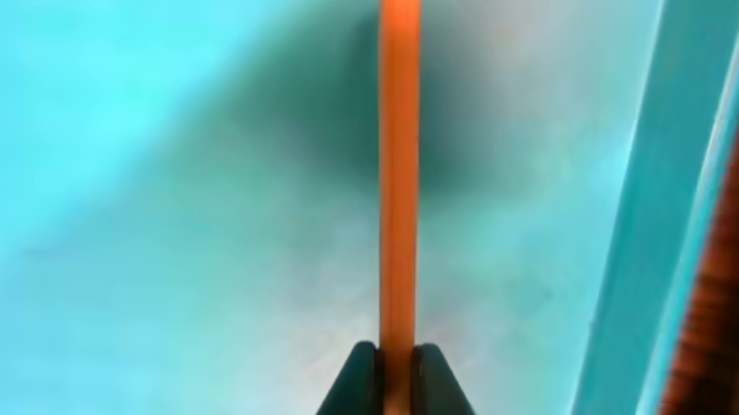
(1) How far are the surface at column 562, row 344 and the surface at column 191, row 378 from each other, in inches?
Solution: Approximately 4.6 inches.
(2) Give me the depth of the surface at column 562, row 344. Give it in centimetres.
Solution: Estimated at 14.1 centimetres.
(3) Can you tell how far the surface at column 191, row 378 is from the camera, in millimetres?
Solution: 157 millimetres.
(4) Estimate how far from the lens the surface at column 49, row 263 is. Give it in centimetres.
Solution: The camera is 15.2 centimetres from the surface at column 49, row 263.
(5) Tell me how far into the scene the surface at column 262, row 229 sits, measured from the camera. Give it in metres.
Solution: That's 0.142 metres.
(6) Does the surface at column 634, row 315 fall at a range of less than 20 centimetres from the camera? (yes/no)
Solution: Yes.
